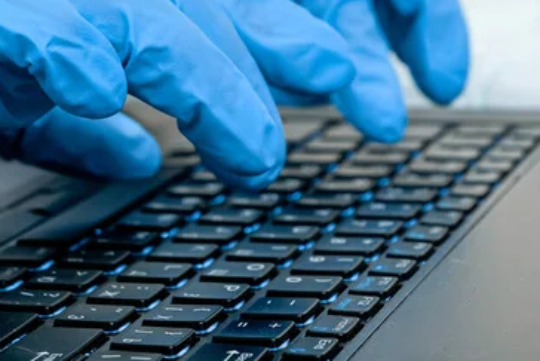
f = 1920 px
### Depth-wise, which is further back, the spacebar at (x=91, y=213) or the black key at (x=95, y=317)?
the spacebar

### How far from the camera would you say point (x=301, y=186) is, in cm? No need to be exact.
roughly 55 centimeters

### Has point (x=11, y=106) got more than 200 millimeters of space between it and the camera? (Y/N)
Y

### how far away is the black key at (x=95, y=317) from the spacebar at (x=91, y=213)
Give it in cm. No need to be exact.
roughly 10 centimeters

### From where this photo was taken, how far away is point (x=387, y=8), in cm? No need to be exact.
roughly 66 centimeters

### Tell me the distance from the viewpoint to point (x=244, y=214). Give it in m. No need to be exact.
roughly 0.52 meters

